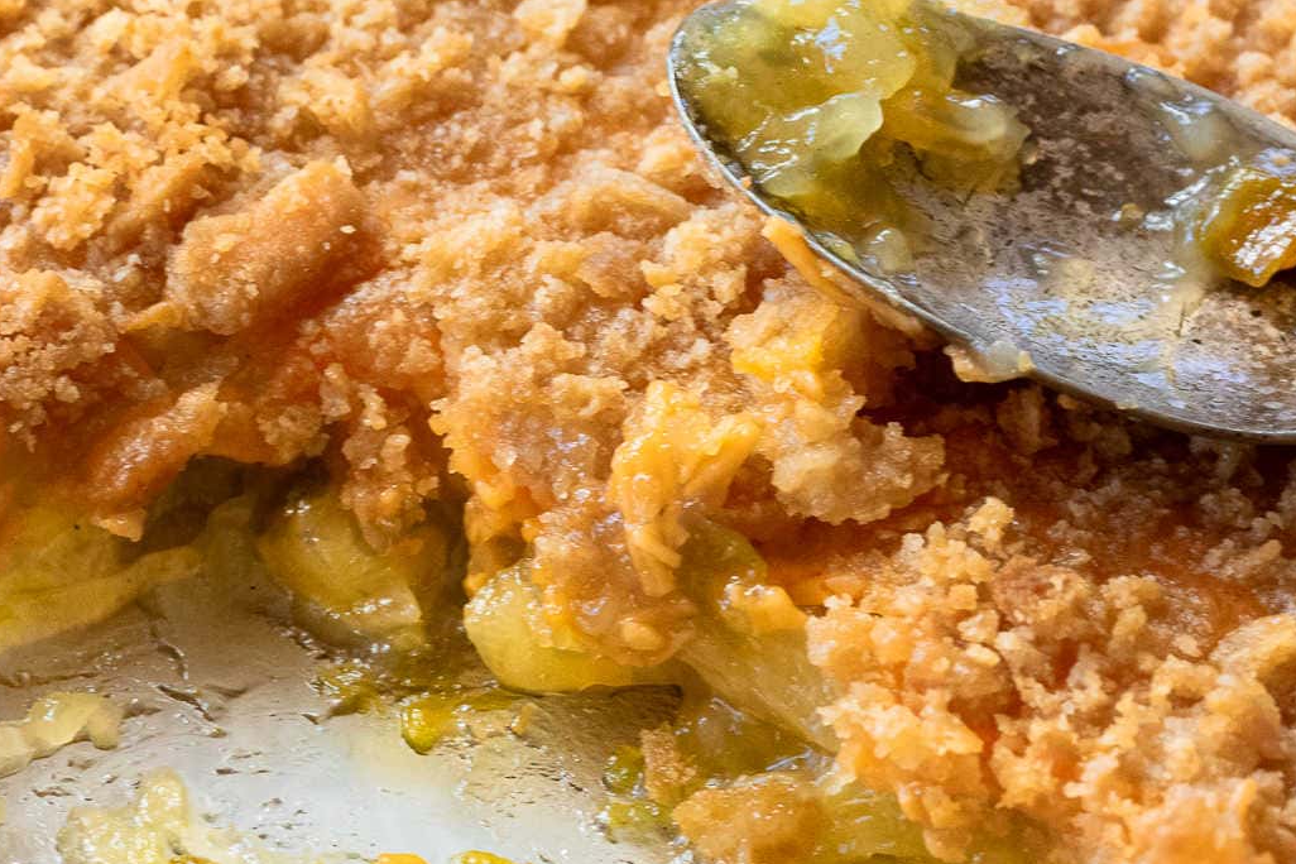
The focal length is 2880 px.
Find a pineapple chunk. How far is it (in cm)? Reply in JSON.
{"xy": [532, 641], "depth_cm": 26.3}
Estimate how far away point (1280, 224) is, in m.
0.253
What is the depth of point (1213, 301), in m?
0.255
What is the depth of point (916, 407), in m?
0.260
